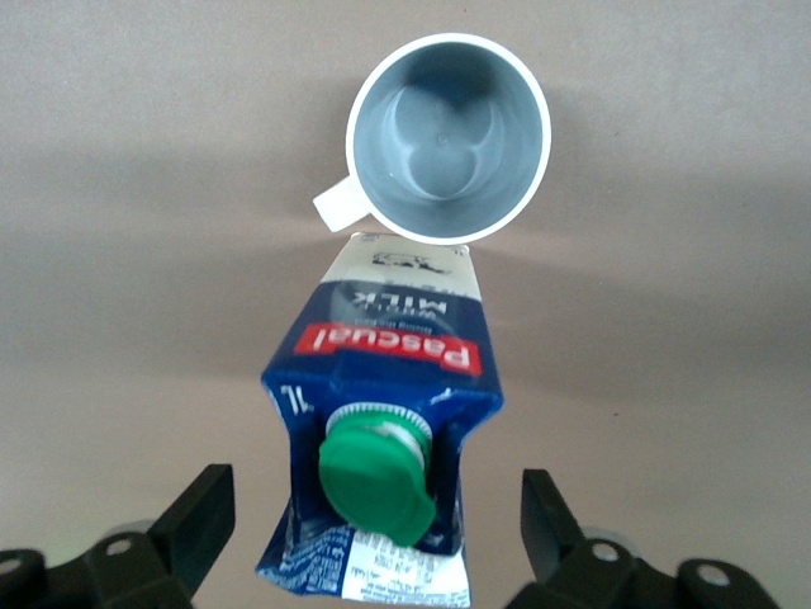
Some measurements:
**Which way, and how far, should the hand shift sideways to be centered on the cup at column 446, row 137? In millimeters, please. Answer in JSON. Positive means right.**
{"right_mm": 32}

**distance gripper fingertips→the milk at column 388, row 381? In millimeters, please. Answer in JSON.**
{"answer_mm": 50}

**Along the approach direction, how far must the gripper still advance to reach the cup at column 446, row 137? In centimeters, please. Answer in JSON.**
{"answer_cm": 13.2}

